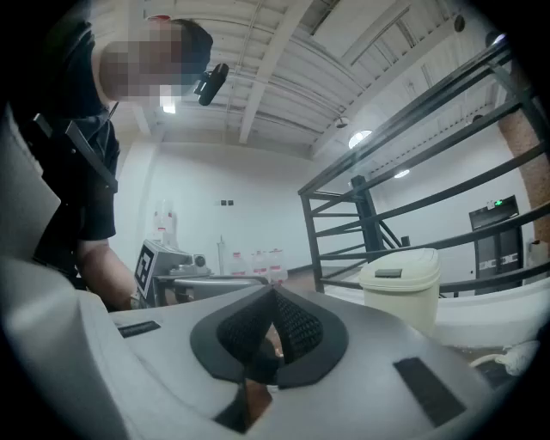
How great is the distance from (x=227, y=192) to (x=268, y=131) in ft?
6.698

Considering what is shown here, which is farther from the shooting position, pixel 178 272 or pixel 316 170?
pixel 316 170

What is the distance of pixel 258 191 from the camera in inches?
112.34

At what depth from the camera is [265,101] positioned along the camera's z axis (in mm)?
2269

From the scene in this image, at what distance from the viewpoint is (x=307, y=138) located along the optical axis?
344.4 cm

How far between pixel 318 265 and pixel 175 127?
4011 millimetres

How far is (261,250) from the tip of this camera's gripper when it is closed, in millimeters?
2442

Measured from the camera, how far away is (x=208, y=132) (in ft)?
8.892

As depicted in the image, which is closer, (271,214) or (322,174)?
(322,174)

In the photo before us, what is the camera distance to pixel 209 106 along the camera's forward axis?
2079 mm

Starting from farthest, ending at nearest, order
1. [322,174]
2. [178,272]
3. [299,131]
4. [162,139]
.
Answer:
[299,131] → [162,139] → [322,174] → [178,272]

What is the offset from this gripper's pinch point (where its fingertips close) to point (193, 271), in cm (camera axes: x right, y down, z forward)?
(-11.5, 2.8, 6.3)

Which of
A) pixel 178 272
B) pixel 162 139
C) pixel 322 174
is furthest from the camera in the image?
pixel 162 139

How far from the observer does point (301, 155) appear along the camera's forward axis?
12.194 ft

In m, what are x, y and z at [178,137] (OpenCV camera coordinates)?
(-2.295, -1.923, 2.386)

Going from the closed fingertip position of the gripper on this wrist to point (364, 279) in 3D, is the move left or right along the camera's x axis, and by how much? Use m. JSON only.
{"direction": "right", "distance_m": 0.271}

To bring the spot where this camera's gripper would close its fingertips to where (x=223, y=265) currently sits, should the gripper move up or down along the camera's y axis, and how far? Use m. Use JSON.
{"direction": "down", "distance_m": 0.769}

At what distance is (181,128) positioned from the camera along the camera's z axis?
239.9 centimetres

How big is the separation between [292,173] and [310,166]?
804 mm

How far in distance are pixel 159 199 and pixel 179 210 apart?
489mm

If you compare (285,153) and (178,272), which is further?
(285,153)

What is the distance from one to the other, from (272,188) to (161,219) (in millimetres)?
2324

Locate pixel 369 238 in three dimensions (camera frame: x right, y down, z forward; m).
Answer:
(1.240, 0.262, 1.457)

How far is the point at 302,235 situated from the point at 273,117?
293.1cm

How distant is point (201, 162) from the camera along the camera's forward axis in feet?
8.328

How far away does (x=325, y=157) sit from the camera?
414.1 centimetres

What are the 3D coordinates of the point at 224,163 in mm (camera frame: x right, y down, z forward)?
(-1141, -1255, 2746)
